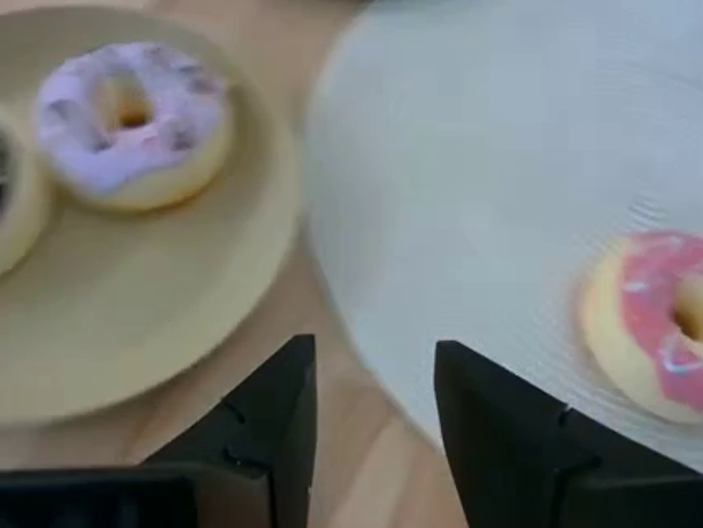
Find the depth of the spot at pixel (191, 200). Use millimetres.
around 243 mm
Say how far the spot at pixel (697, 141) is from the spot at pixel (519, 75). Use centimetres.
around 11.3 cm
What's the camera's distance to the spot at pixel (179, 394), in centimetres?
around 21.3 cm
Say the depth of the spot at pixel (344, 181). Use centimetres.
around 27.2 cm
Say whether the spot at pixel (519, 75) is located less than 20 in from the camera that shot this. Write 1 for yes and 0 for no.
1
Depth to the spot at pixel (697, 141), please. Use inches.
around 12.9 in
